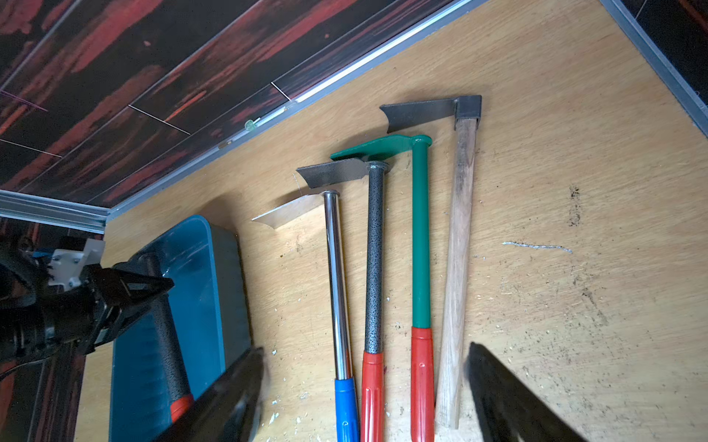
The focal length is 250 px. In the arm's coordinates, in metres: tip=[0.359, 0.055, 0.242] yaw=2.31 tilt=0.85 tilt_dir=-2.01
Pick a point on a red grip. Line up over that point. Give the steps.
Red grip: at (421, 335)
Spot straight below the gripper: (436, 321)
Offset right in the picture ≈ -0.015 m
Offset up in the picture ≈ -0.013 m
Picture right, in the arm's axes = (cos(yaw), sin(yaw)) = (cos(2.31), sin(2.31)) = (-0.674, 0.739)
Picture up, in the arm's axes = (-sin(yaw), cos(yaw)) = (-0.739, -0.674)
Move = offset right × picture right + offset up × picture up = -0.015 × (-0.674, 0.739) + (-0.013) × (-0.739, -0.674) = (0.020, -0.002) m
Goal = tip + move = (0.359, 0.055) + (0.020, -0.002) = (0.379, 0.053) m
Length of the move = √(0.020² + (-0.002)²) = 0.02010 m
Lined up before the move (within 0.02 m)? 0.02010 ≥ 0.02, so no
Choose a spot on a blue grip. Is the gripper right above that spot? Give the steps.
Blue grip: at (345, 390)
Spot straight below the gripper: (436, 321)
Offset right in the picture ≈ -0.112 m
Offset up in the picture ≈ -0.077 m
Picture right, in the arm's axes = (cos(yaw), sin(yaw)) = (cos(2.31), sin(2.31)) = (-0.674, 0.739)
Picture up, in the arm's axes = (-sin(yaw), cos(yaw)) = (-0.739, -0.674)
Move = offset right × picture right + offset up × picture up = -0.112 × (-0.674, 0.739) + (-0.077) × (-0.739, -0.674) = (0.132, -0.031) m
Goal = tip + move = (0.359, 0.055) + (0.132, -0.031) = (0.491, 0.024) m
Length of the move = √(0.132² + (-0.031)²) = 0.136 m
Lined up (within 0.02 m)? 0.136 ≥ 0.02, so no
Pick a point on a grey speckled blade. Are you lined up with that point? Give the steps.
Grey speckled blade: at (333, 172)
Spot straight below the gripper: (436, 321)
Offset right in the picture ≈ -0.121 m
Offset up in the picture ≈ 0.188 m
Picture right, in the arm's axes = (cos(yaw), sin(yaw)) = (cos(2.31), sin(2.31)) = (-0.674, 0.739)
Picture up, in the arm's axes = (-sin(yaw), cos(yaw)) = (-0.739, -0.674)
Move = offset right × picture right + offset up × picture up = -0.121 × (-0.674, 0.739) + 0.188 × (-0.739, -0.674) = (-0.057, -0.216) m
Goal = tip + move = (0.359, 0.055) + (-0.057, -0.216) = (0.302, -0.161) m
Length of the move = √((-0.057)² + (-0.216)²) = 0.223 m
Lined up (within 0.02 m)? 0.223 ≥ 0.02, so no
